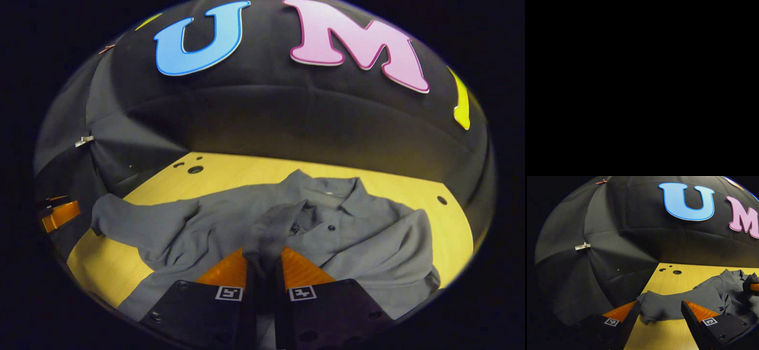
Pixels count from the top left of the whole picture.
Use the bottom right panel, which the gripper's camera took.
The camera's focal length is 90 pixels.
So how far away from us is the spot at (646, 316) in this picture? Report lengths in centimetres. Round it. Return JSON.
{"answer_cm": 22}
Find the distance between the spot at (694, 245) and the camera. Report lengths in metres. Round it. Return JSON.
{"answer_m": 0.44}
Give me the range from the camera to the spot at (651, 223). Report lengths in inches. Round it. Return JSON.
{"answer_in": 17}
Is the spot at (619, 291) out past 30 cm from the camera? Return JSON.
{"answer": true}
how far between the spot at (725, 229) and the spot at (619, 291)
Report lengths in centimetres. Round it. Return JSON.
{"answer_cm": 85}
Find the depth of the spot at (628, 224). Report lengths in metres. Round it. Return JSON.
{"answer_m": 0.49}
